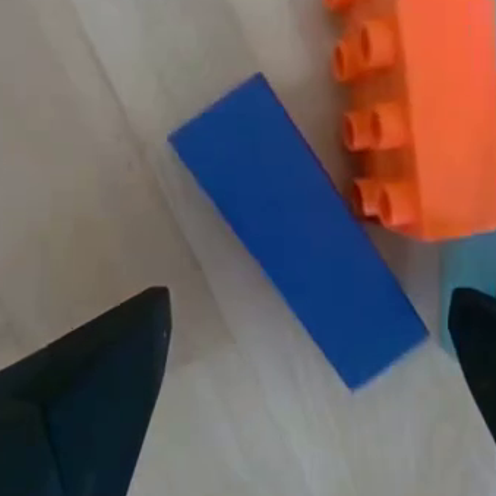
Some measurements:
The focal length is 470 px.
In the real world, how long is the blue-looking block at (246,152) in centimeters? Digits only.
7.5
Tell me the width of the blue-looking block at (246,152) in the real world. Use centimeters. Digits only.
2.4
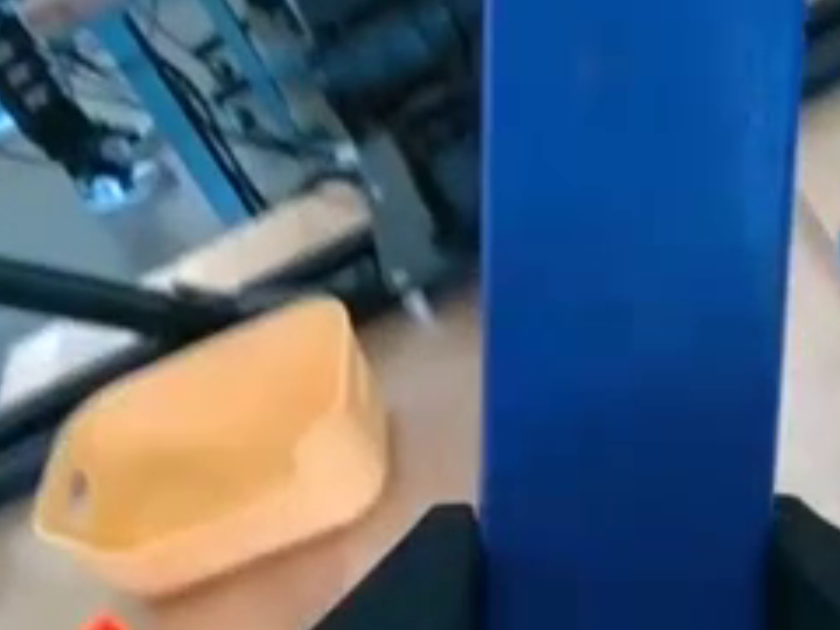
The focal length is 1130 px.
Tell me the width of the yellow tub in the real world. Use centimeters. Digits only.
15.9
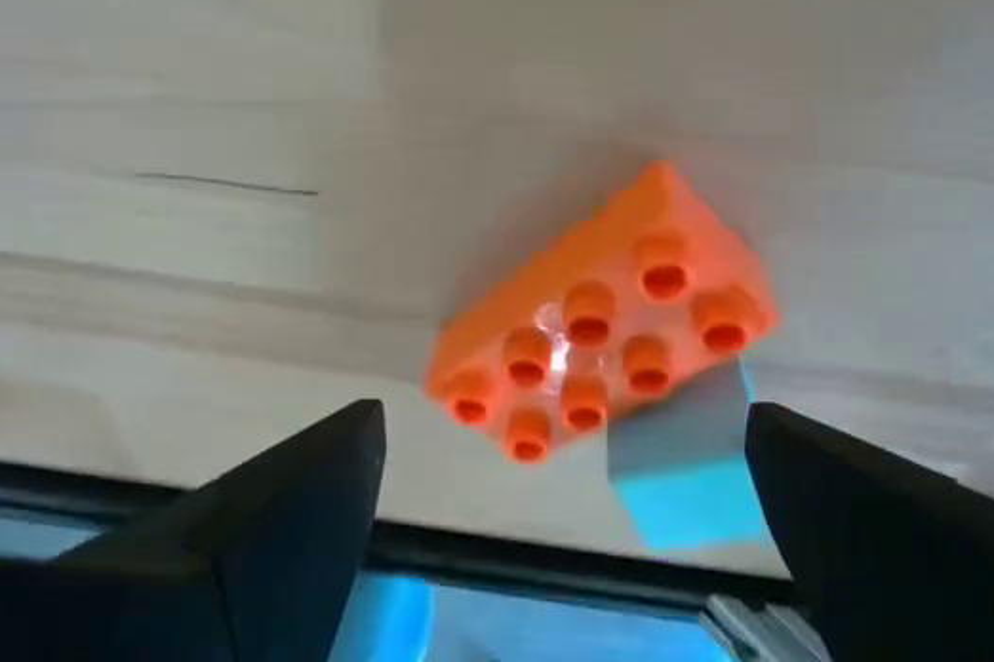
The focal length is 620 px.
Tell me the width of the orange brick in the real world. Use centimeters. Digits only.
3.4
